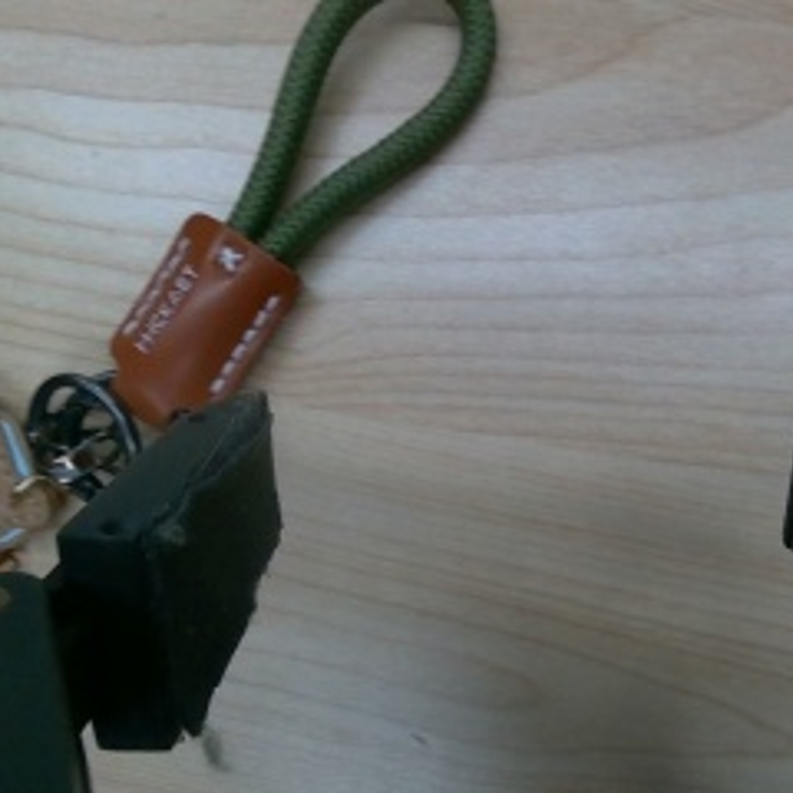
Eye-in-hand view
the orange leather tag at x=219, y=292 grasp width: 24 millimetres.
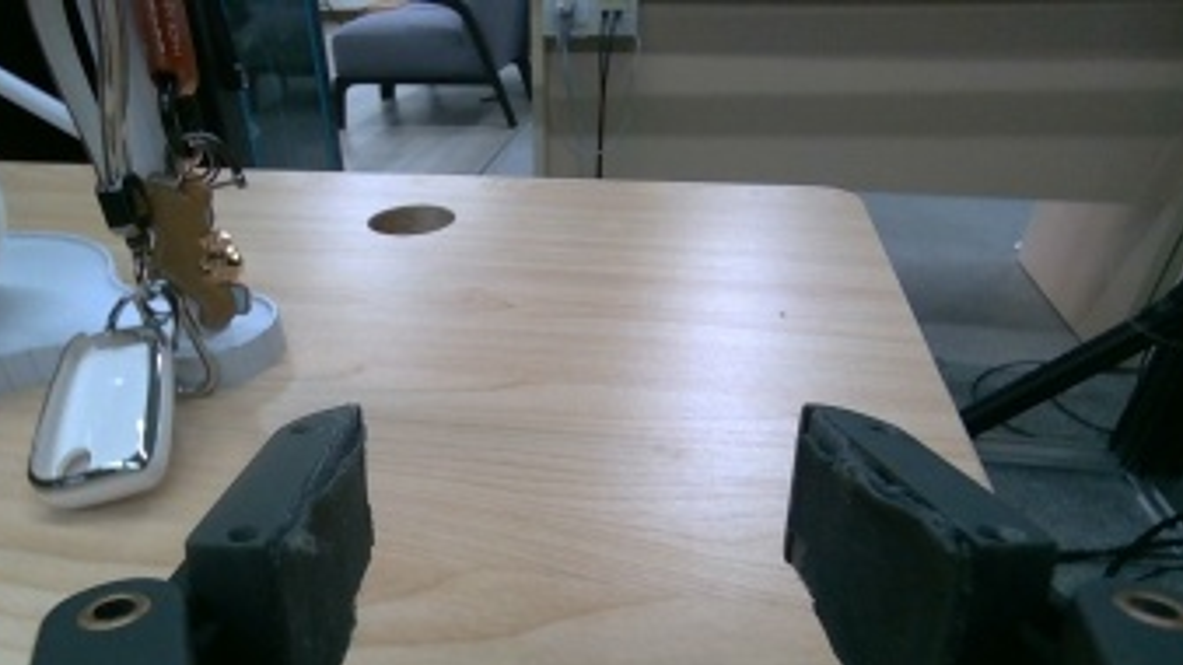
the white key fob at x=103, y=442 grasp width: 40 millimetres.
